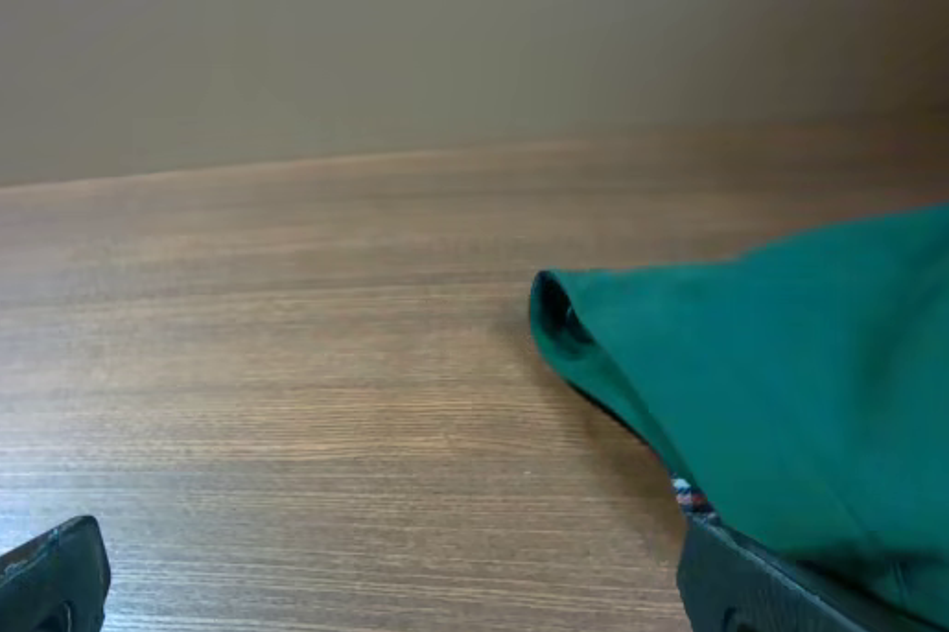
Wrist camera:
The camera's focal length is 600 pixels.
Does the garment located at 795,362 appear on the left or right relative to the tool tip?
right
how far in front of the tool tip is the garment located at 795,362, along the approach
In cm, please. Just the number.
15.2
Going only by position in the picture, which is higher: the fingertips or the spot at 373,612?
the fingertips
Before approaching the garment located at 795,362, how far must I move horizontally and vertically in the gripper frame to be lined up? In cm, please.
right by 16.3 and down by 4.6
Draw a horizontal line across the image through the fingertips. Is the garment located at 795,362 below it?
no
